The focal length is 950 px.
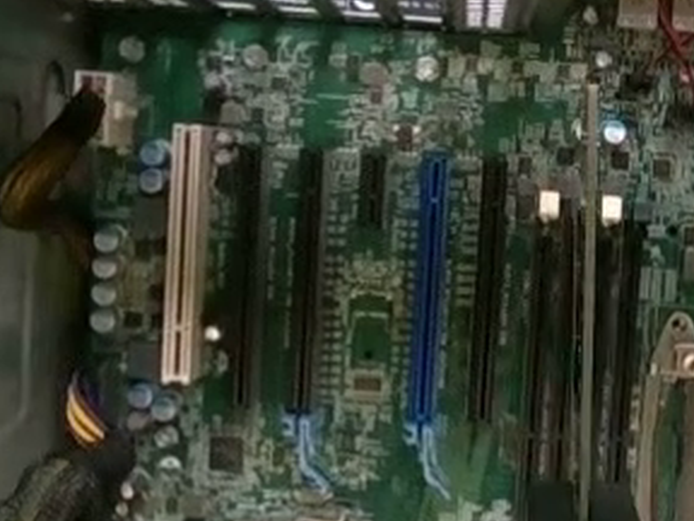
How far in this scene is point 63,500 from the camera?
11.47 inches

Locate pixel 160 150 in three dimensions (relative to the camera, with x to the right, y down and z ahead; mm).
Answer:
(-61, -37, 333)

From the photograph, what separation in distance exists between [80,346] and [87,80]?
91mm

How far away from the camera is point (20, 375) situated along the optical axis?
317 mm

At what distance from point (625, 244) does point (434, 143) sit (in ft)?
0.24

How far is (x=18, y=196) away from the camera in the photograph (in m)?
0.28

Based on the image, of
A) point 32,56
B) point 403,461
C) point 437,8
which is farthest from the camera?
point 403,461

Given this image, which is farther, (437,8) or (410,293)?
(410,293)

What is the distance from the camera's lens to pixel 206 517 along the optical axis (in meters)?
0.34

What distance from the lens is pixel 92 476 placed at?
298mm

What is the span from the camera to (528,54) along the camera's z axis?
1.047ft

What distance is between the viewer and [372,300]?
0.33m

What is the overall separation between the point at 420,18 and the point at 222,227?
9.7 centimetres

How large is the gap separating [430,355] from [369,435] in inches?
1.35

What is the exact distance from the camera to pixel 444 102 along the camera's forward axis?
32.3 cm

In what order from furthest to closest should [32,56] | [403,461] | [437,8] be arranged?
[403,461], [32,56], [437,8]

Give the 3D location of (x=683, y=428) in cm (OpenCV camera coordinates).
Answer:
(11.7, 5.9, 31.8)

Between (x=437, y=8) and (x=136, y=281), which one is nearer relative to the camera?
(x=437, y=8)

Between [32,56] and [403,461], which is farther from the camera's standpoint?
[403,461]

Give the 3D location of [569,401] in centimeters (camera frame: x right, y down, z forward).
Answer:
(7.7, 4.9, 32.0)

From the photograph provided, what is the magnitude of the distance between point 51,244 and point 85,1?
0.08 metres

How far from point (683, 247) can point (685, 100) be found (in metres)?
0.05

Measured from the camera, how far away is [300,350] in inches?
13.09
